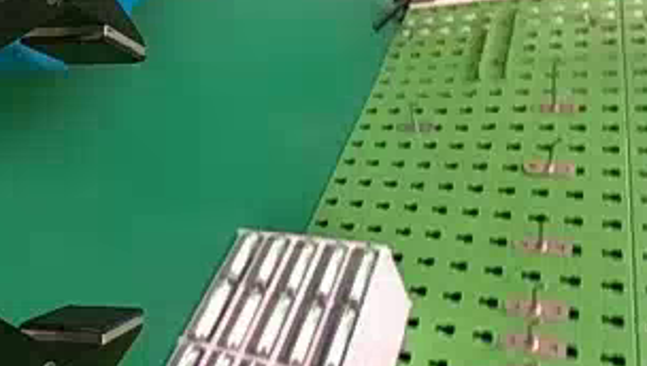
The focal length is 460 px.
[request] The spot at (x=601, y=173) or the spot at (x=273, y=305): which one is farther away from the camera?
[reply] spot at (x=601, y=173)
[request] What's the camera's distance to the spot at (x=490, y=194)? Use millimetres. Roughly is fine. Just the number.
[reply] 729
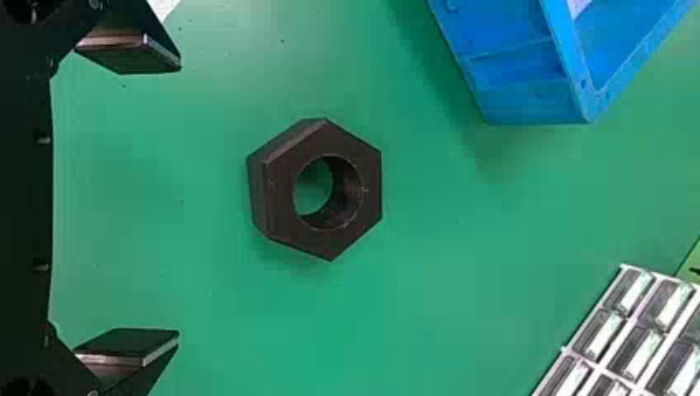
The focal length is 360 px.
[request] The spot at (x=331, y=56) or the spot at (x=454, y=302): which one is farther away from the camera?
[reply] spot at (x=454, y=302)
[request] What's the camera's distance to the spot at (x=66, y=225)? Use millimetres. Roughly is fine. Just the number.
[reply] 215
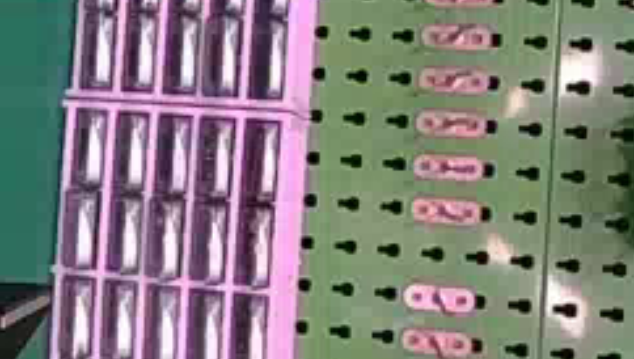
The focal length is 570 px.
[request] The spot at (x=213, y=221) or the spot at (x=454, y=32): which one is farther away from the camera?
[reply] spot at (x=454, y=32)
[request] What's the camera's distance to the spot at (x=341, y=336)? Use millimetres. Roughly is fine. Just the number.
[reply] 679
